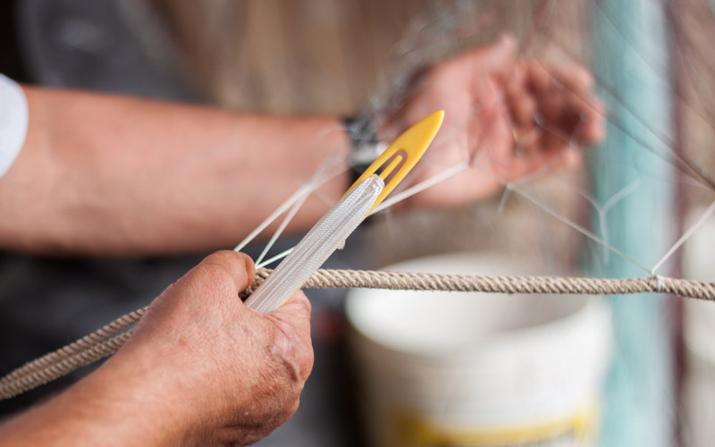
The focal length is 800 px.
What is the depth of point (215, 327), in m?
0.454
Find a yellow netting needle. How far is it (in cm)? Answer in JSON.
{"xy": [403, 154], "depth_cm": 55.0}
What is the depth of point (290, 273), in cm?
50.3
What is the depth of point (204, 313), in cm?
45.4
